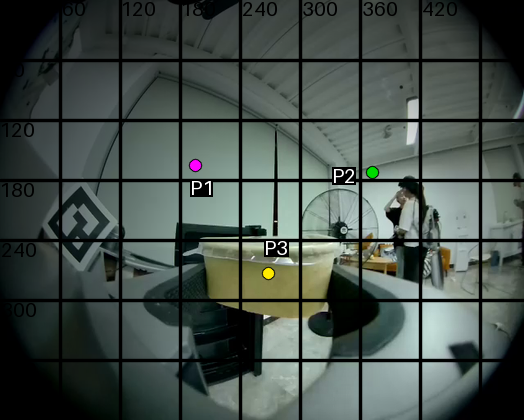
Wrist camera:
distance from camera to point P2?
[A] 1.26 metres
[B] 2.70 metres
[B]
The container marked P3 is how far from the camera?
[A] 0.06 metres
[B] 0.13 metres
[A]
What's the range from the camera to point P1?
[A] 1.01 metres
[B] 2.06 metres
[A]
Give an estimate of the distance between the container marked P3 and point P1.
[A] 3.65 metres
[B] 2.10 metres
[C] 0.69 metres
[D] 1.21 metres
[D]
